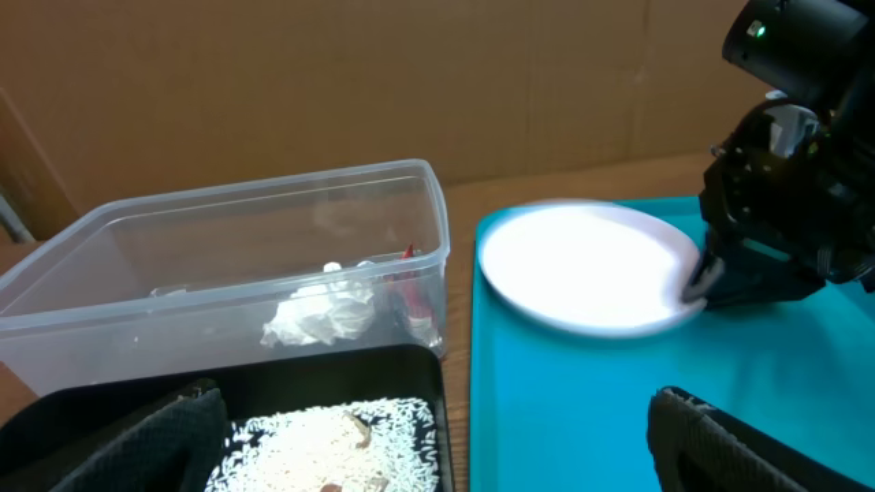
<question>how much further does the gripper need to advance to be level with the white tissue at x=326, y=313
Give it in millimetres. Digits only.</question>
<answer>165</answer>
<question>Tell the distance of the fingers tips to the black tray at x=290, y=384. Give it in millimetres. Digits only.</question>
<answer>223</answer>
<question>Give me the side offset to the white tissue at x=326, y=313, measured from the fingertips. Give it in millimetres. Digits only. Count right as positive.</question>
<answer>-72</answer>
